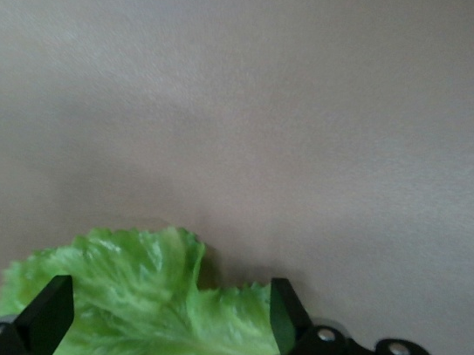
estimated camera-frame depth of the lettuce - 149 millimetres
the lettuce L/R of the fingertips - left
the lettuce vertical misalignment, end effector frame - down by 6 millimetres
